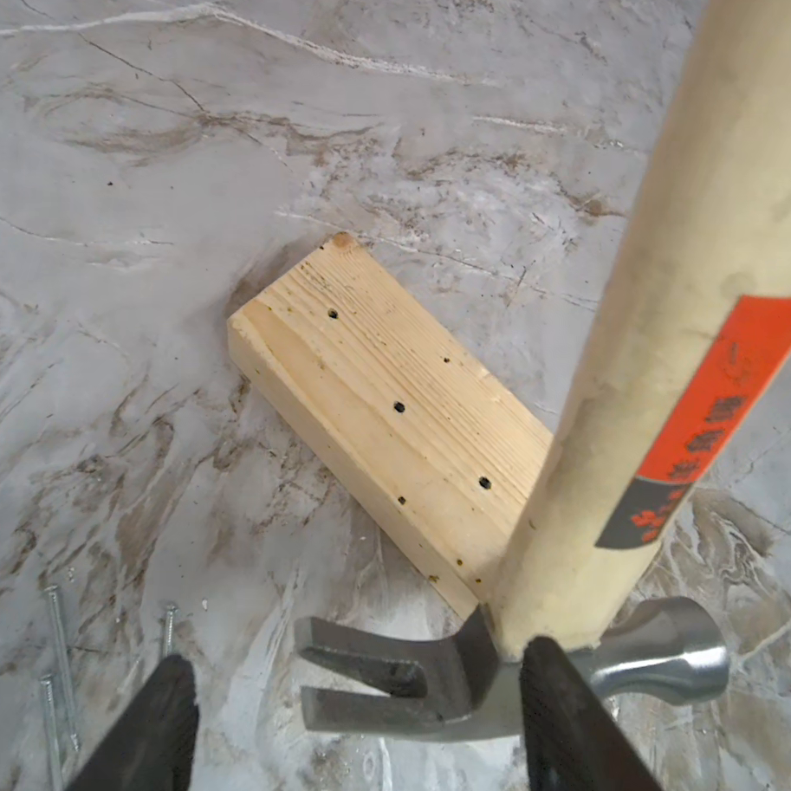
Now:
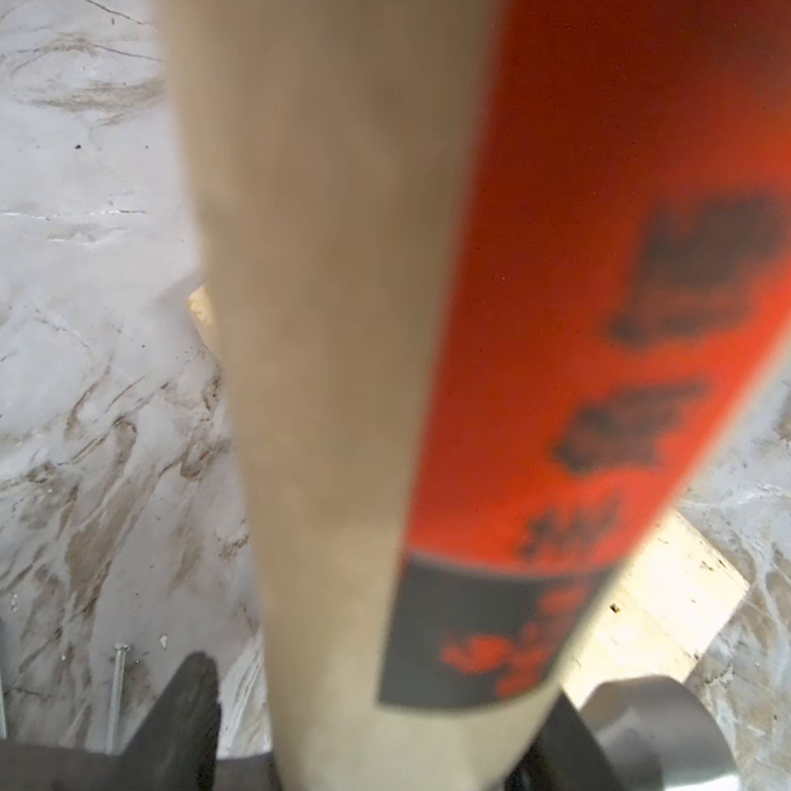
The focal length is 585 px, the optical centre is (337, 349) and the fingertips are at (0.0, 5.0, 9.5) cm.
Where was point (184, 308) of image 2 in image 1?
[219, 326]
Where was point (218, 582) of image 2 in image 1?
[250, 555]
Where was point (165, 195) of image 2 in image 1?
[191, 230]
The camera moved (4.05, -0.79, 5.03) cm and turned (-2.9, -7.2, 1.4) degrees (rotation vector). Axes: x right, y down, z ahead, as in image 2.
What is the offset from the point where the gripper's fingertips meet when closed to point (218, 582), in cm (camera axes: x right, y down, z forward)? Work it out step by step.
Same point in image 1: (250, 555)
Lens distortion: small
Corrected for the turn = (250, 555) rotated by (2.9, 7.2, -1.4) degrees = (330, 521)
Shift in x = 330 - 218 = 112 px
Pixels from centre = 330 - 337 = -7 px
Depth = (focal length · move right - pixels from centre · move ahead) / shift = (585 · 4.05 - (-7) · 5.03) / 112 = (2369.25 - (-35.21)) / 112 = 2404.46 / 112 = 21.5 cm
Right of the camera ≈ -4.3 cm
Down from the camera ≈ 8.0 cm
Offset = (right, down, depth) - fingertips = (-4.3, 8.0, 21.5) - (0.0, 5.0, 9.5) = (-4.3, 3.0, 12.0) cm
Between the fingers? no
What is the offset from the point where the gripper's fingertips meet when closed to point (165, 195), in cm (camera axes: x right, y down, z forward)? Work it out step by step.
Same point in image 1: (191, 230)
Lens distortion: small
Corrected for the turn = (191, 230) rotated by (2.9, 7.2, -1.4) degrees = (263, 205)
Shift in x = 263 - 165 = 98 px
Pixels from centre = 263 - 337 = -74 px
Depth = (focal length · move right - pixels from centre · move ahead) / shift = (585 · 4.05 - (-74) · 5.03) / 98 = (2369.25 - (-372.22)) / 98 = 2741.47 / 98 = 28.0 cm
Right of the camera ≈ -8.2 cm
Down from the camera ≈ -6.9 cm
Offset = (right, down, depth) - fingertips = (-8.2, -6.9, 28.0) - (0.0, 5.0, 9.5) = (-8.2, -11.9, 18.5) cm
Between the fingers? no
